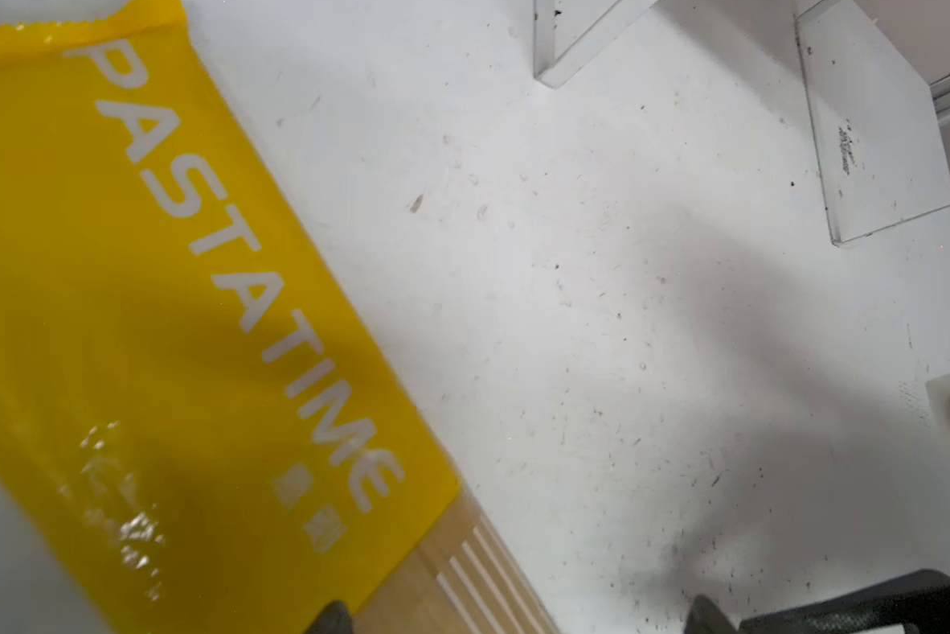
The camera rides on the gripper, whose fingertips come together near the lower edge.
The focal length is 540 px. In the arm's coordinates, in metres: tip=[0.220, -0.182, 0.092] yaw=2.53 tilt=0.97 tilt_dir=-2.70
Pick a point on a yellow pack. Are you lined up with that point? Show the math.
Yellow pack: pixel (34, 193)
Spot straight below the gripper: (371, 588)
Gap right in the image ≈ -0.085 m
Gap up in the image ≈ 0.080 m
Image right, in the arm's axes = (cos(yaw), sin(yaw)) = (cos(2.53), sin(2.53)) = (-0.819, 0.574)
Image up, in the arm's axes = (-sin(yaw), cos(yaw)) = (-0.574, -0.819)
Move = gap right · image right + gap up · image up = -0.085 · (-0.819, 0.574) + 0.080 · (-0.574, -0.819) = (0.024, -0.114) m
New position = tip + move = (0.220, -0.182) + (0.024, -0.114) = (0.244, -0.296) m
Distance to move = √(0.024² + (-0.114)²) = 0.116 m
Lined up (within 0.02 m)? 0.116 ≥ 0.02, so no
